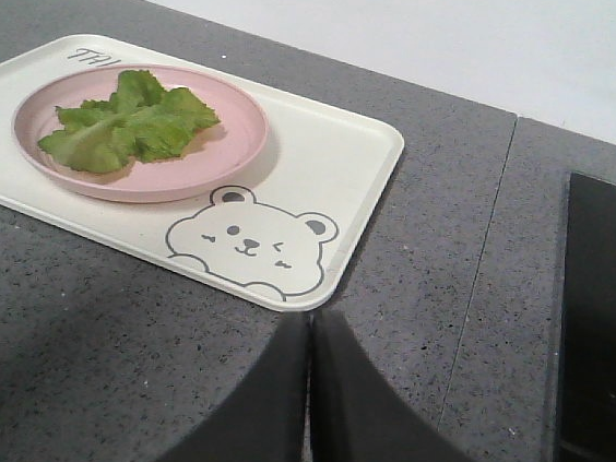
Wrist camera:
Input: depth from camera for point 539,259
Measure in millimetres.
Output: Its depth is about 431 mm.
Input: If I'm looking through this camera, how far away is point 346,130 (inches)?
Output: 21.0 in or so.
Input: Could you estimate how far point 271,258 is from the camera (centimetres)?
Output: Point 271,258 sits about 38.1 cm away.
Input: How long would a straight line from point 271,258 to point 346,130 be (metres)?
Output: That's roughly 0.204 m.
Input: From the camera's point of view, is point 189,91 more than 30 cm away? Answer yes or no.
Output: yes
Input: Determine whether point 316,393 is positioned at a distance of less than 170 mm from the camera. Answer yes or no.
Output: yes
